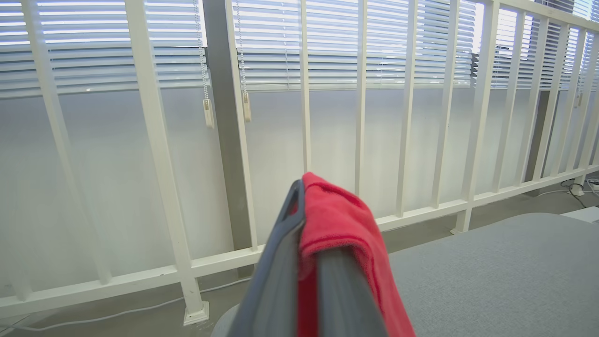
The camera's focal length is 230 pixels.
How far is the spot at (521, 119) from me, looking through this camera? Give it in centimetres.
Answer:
118.9 cm
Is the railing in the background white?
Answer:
Yes, the railing is white.
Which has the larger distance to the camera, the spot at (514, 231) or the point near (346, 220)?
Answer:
The spot at (514, 231)
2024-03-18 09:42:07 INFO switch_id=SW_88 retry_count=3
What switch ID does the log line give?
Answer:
SW_88
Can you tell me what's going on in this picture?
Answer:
A gray gripper holds a piece of red fabric over a gray surface, with a white railing and windows with blinds behind it.
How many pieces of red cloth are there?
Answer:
Just one.
